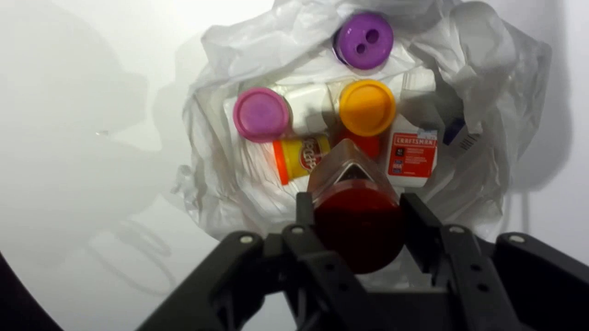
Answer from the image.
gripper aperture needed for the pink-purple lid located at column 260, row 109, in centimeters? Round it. 5
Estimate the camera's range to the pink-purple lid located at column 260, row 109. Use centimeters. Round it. 31
